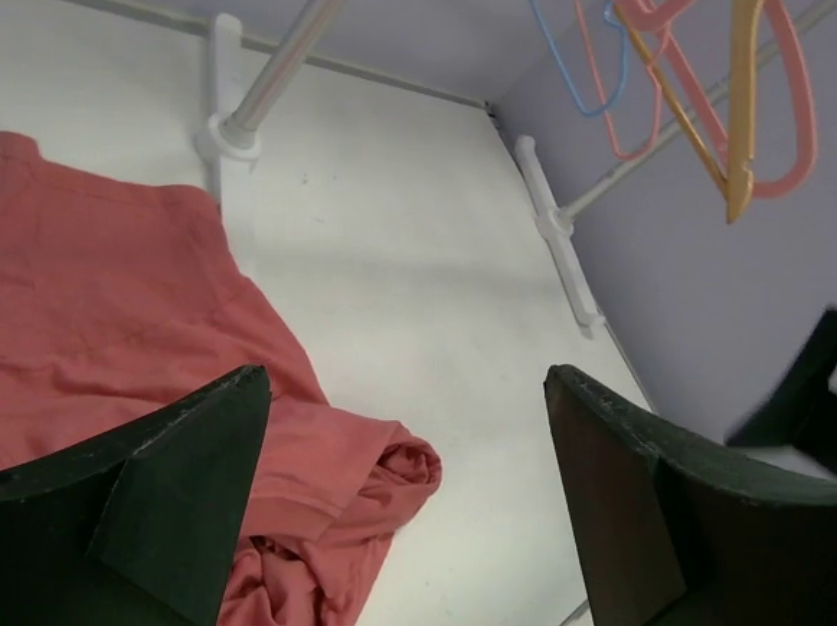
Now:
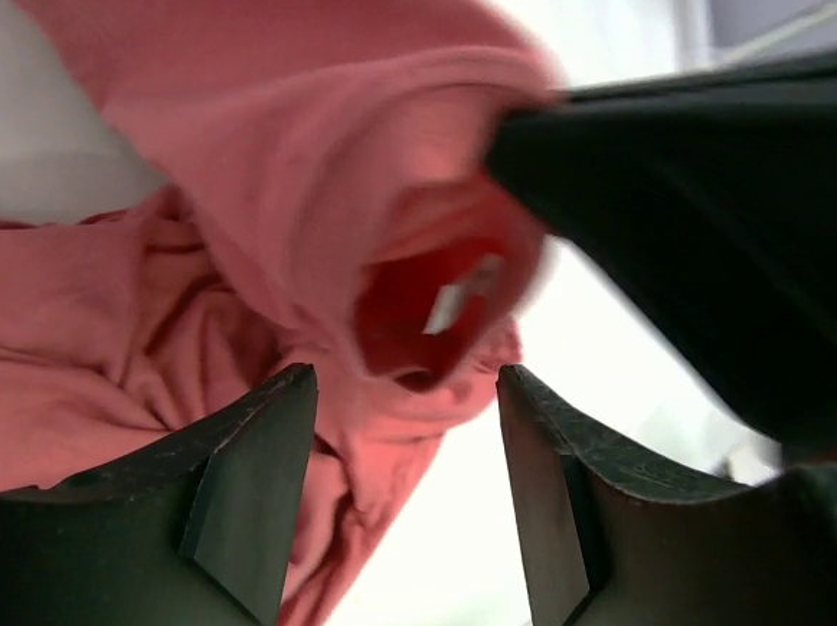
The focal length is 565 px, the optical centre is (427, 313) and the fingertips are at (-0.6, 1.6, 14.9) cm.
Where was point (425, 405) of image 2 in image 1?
[360, 514]
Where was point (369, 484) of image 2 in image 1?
[331, 577]
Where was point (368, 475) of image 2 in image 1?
[328, 570]
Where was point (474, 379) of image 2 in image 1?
[395, 491]
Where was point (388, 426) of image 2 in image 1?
[335, 534]
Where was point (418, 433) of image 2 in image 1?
[364, 535]
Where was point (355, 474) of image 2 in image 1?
[317, 570]
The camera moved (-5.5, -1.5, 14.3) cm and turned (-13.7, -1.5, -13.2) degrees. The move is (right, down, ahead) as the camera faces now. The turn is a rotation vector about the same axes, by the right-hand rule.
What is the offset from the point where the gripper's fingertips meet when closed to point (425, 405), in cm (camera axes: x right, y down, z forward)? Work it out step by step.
In image 1: (360, 514)
Lens distortion: small
With the camera's turn undone = (360, 514) rotated by (13.7, 1.5, 13.2) degrees = (351, 354)
Parallax in x = 351 - 425 = -74 px
Pixels from centre = 351 - 427 = -76 px
Depth = (focal length * move right - pixels from centre * move ahead) / parallax = (565 * (-5.5) - (-76) * 14.3) / (-74) = (-3107.5 - (-1086.8)) / (-74) = -2020.7 / (-74) = 27.3 cm
Right of the camera = (x - centre x) * depth / focal length = (425 - 427) * 27.3 / 565 = -0.1 cm
Down from the camera = (y - centre y) * depth / focal length = (405 - 313) * 27.3 / 565 = 4.4 cm
From the fingertips = (right, down, depth) - fingertips = (-0.1, 4.4, 27.3) - (-0.6, 1.6, 14.9) = (0.5, 2.8, 12.4) cm
Between the fingers? no
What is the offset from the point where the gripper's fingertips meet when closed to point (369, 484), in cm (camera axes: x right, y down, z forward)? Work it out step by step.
In image 1: (331, 577)
Lens distortion: small
With the camera's turn undone = (331, 577) rotated by (13.7, 1.5, 13.2) degrees = (314, 402)
Parallax in y = 402 - 484 = -82 px
Pixels from centre = 402 - 313 = 89 px
Depth = (focal length * move down - pixels from centre * move ahead) / parallax = (565 * (-1.5) - 89 * 14.3) / (-82) = (-847.5 - 1272.7) / (-82) = -2120.2 / (-82) = 25.9 cm
Right of the camera = (x - centre x) * depth / focal length = (369 - 427) * 25.9 / 565 = -2.7 cm
Down from the camera = (y - centre y) * depth / focal length = (484 - 313) * 25.9 / 565 = 7.8 cm
From the fingertips = (right, down, depth) - fingertips = (-2.7, 7.8, 25.9) - (-0.6, 1.6, 14.9) = (-2.1, 6.2, 11.0) cm
Between the fingers? no
